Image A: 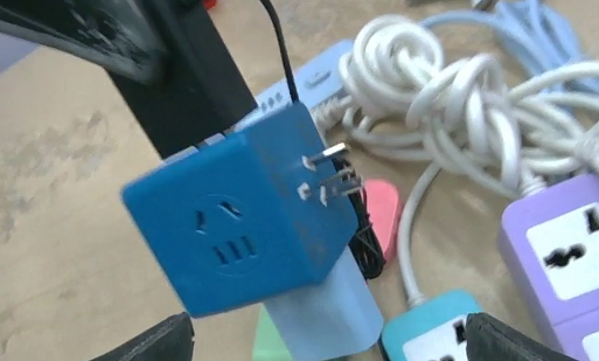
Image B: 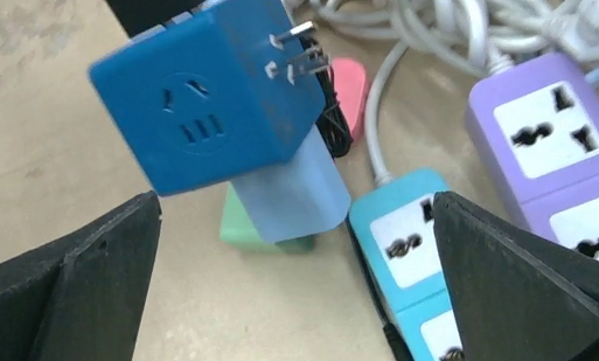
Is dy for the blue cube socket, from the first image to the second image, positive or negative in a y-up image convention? positive
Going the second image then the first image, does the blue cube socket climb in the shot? no
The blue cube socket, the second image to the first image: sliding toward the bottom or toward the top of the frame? toward the bottom
